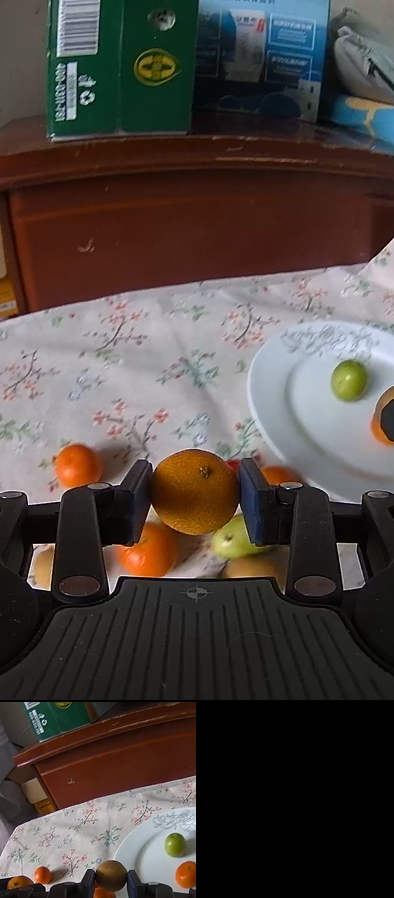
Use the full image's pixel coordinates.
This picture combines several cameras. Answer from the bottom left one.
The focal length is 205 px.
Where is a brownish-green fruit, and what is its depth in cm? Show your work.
Location: (111, 876)
Edges: (111, 860), (111, 891)
Apparent span = 891 - 860 = 31 px
True span ~ 2.2 cm
Distance = focal length * true span / apparent span = 205 * 2.2 / 31 = 14.5 cm
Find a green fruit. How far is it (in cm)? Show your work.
Location: (175, 844)
Edges: (175, 832), (175, 857)
Apparent span = 857 - 832 = 25 px
True span ~ 3.2 cm
Distance = focal length * true span / apparent span = 205 * 3.2 / 25 = 26.2 cm
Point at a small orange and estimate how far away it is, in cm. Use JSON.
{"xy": [189, 874], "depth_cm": 21.4}
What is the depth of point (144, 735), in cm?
33.3
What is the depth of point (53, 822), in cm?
44.7
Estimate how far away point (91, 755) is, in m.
0.369
